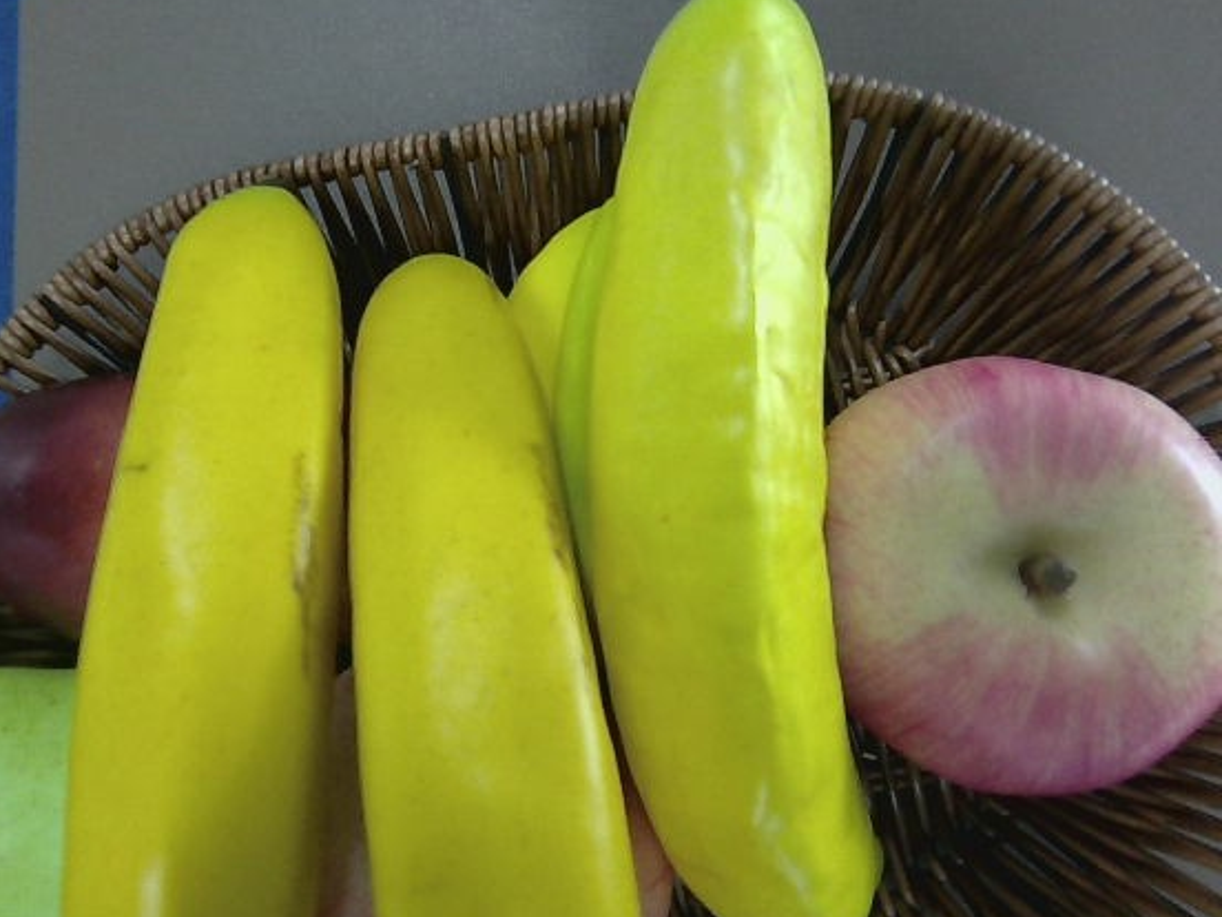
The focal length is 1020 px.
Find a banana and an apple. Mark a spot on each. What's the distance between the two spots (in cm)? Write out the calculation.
Banana: pixel (206, 670), depth ≈ 15.2 cm
Apple: pixel (1023, 530), depth ≈ 17.3 cm
Offset across the image ≈ 13.3 cm
Depth offset = 17.3 - 15.2 = 2.1 cm
Total distance = √(offset across the image² + depth offset²) = √(13.3² + 2.1²) = 13.5 cm
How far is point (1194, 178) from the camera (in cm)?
25.9
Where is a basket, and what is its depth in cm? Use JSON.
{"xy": [979, 242], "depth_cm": 23.3}
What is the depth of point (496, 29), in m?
0.286
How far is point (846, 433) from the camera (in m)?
0.187
